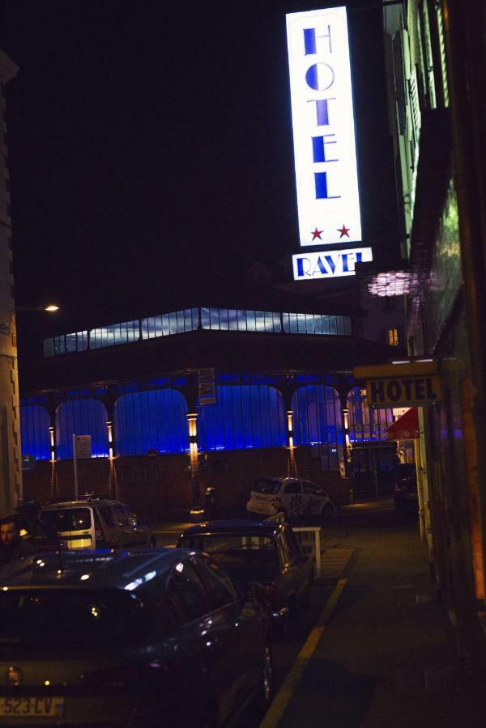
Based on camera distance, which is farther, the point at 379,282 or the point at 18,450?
the point at 18,450

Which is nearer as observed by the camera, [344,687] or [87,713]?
[87,713]

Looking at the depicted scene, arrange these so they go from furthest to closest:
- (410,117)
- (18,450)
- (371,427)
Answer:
(371,427) → (18,450) → (410,117)

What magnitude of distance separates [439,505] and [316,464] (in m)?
29.9

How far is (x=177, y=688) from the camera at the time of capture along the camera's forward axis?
556 centimetres

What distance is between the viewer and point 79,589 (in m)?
5.85

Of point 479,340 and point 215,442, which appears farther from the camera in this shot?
point 215,442

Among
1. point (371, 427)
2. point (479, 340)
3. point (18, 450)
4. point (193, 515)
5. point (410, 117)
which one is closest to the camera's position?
point (479, 340)

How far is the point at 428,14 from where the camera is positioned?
29.5ft

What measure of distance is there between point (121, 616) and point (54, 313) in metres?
57.8

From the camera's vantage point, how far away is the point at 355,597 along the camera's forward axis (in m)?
15.4

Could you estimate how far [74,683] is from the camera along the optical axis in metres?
5.36

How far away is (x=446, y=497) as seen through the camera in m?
10.9

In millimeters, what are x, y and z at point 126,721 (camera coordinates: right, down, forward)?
(-676, 2084, 5289)

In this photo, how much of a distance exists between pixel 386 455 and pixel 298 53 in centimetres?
3385

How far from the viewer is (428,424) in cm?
1499

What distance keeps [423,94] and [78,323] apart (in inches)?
1682

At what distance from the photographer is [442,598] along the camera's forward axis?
13969 millimetres

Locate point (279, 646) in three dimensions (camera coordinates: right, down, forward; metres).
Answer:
(0.45, 3.55, 11.39)

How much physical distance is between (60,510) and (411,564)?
7651 millimetres

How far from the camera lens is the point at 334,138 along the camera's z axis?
51.7 ft

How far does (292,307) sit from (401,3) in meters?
32.4

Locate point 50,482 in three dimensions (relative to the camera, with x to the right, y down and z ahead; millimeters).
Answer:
(-9980, 6156, 47188)
